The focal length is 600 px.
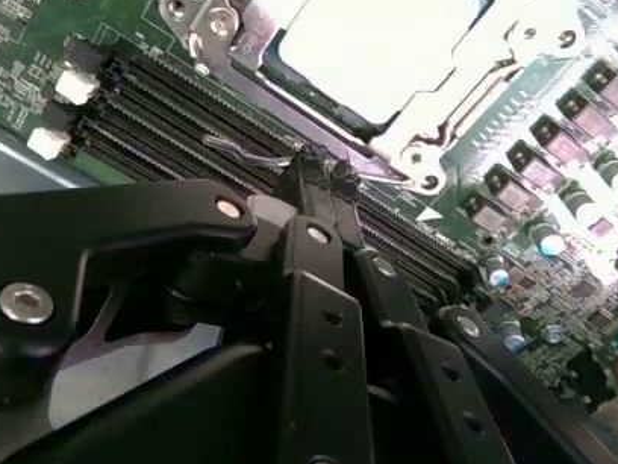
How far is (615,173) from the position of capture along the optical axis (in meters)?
0.188

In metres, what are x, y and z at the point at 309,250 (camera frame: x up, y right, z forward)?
(-0.004, 0.000, 0.112)

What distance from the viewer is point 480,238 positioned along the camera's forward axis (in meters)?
0.209

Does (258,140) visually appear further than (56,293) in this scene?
Yes

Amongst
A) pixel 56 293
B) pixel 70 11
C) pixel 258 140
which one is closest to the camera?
pixel 56 293

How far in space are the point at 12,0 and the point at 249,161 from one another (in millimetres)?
81

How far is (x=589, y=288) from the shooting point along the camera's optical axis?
22.2 centimetres

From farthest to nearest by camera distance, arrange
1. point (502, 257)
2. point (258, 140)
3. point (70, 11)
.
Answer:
point (502, 257) → point (258, 140) → point (70, 11)

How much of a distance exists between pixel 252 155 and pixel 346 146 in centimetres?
2.9

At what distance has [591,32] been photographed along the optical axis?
0.563 ft

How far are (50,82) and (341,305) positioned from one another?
4.98 inches

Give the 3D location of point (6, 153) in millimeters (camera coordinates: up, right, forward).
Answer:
(24, -93, 178)

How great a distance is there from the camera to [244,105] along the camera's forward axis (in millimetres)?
180

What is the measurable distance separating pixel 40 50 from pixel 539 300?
0.617 feet

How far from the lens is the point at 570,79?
0.179 meters

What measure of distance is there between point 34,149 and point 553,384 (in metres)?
0.213

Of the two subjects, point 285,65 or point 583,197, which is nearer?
point 285,65

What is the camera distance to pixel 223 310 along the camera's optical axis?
0.360ft

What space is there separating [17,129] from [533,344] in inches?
7.90

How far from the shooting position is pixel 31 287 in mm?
72

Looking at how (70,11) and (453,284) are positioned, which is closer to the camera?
(70,11)

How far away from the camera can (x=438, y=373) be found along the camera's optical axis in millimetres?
92

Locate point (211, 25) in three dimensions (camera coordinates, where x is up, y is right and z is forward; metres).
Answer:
(0.056, -0.027, 0.162)
